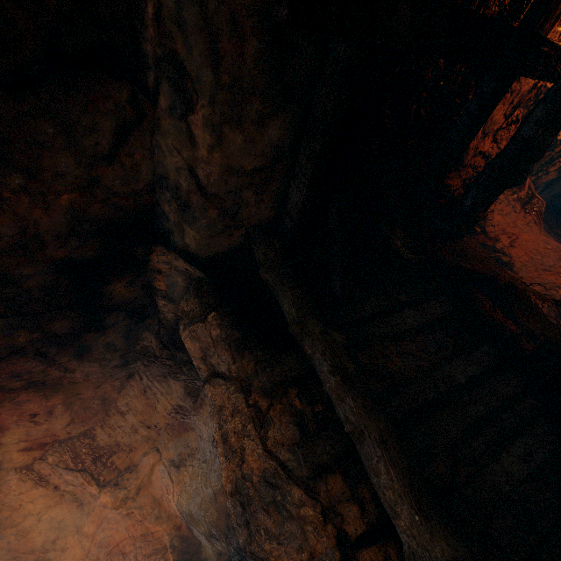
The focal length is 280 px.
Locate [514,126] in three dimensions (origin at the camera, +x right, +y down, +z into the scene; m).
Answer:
(3.31, -2.17, 3.96)

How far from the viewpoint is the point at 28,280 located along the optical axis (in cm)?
306

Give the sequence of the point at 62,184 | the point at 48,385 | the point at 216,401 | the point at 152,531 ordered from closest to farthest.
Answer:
1. the point at 62,184
2. the point at 216,401
3. the point at 48,385
4. the point at 152,531

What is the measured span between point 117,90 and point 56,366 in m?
4.26

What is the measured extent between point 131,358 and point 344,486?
4.60 metres

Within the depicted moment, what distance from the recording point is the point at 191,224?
9.91 ft

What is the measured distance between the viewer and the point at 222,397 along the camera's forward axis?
3.00 m

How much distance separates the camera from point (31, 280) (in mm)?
3076

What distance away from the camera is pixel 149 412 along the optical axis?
615 centimetres

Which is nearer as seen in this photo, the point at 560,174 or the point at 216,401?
the point at 216,401

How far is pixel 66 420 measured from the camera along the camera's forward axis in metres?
5.66

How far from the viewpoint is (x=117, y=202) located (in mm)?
2969

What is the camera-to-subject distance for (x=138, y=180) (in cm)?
287

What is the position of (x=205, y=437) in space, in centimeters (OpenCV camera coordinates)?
(-161, 339, 604)

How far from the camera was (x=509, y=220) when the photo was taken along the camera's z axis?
555 cm

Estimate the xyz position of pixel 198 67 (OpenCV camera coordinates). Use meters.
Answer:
(-0.59, -1.54, 2.02)

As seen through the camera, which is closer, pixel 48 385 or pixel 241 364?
pixel 241 364

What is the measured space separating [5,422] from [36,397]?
32.4 inches

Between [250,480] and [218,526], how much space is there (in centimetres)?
373

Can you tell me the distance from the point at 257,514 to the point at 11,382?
14.2 feet

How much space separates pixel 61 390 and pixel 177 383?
201 centimetres

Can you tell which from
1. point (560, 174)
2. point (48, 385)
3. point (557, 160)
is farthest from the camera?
point (560, 174)

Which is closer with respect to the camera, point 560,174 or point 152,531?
point 560,174
